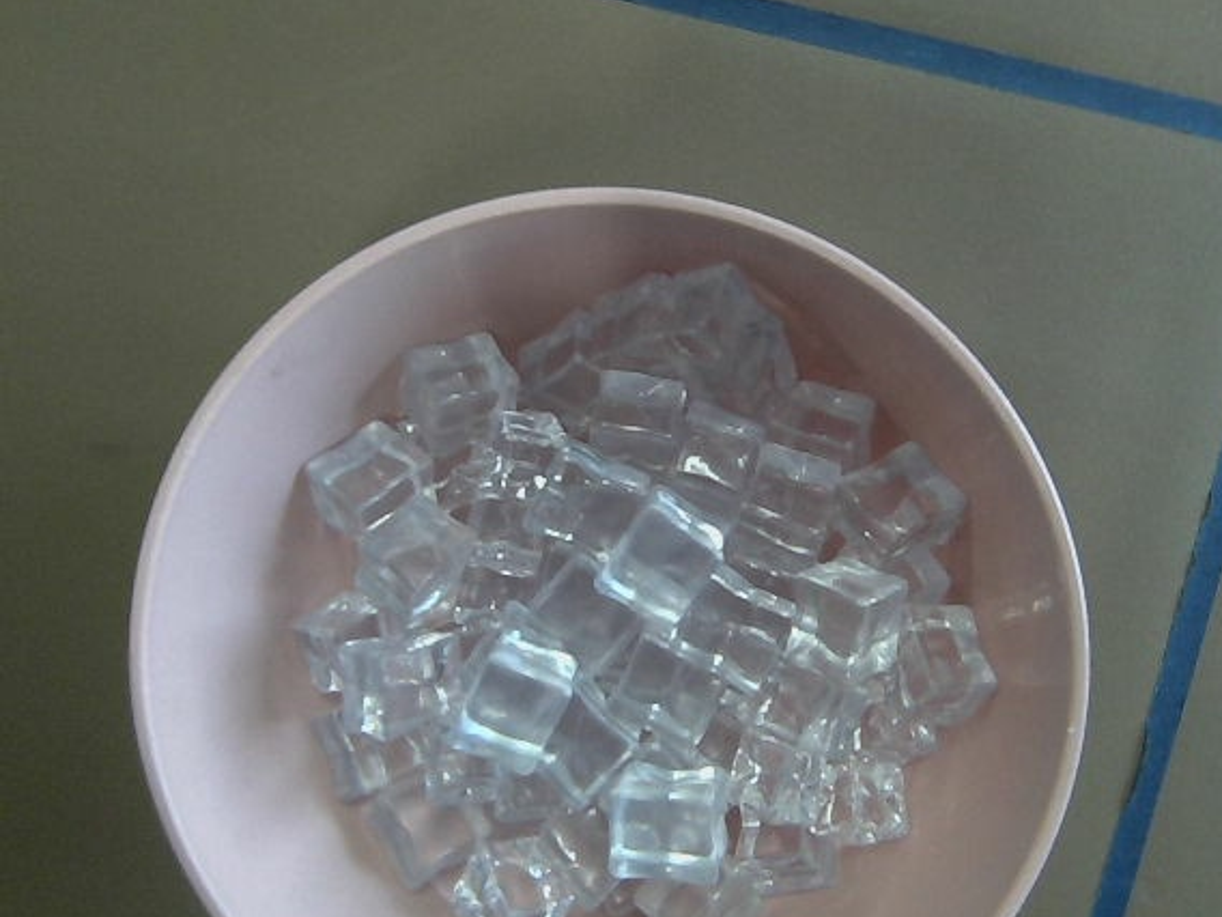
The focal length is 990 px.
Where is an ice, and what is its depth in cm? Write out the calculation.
Pixel: (366, 476)
Opposite edges: (317, 506), (416, 448)
Apparent size = √((416 − 317)² + (506 − 448)²) = 115 px
Actual size ≈ 2.9 cm
Distance from the camera = focal length × actual size / apparent size = 990 × 2.9 / 115 = 25.0 cm
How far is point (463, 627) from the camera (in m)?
0.253
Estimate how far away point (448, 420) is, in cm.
25.8
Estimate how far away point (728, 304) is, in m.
0.237
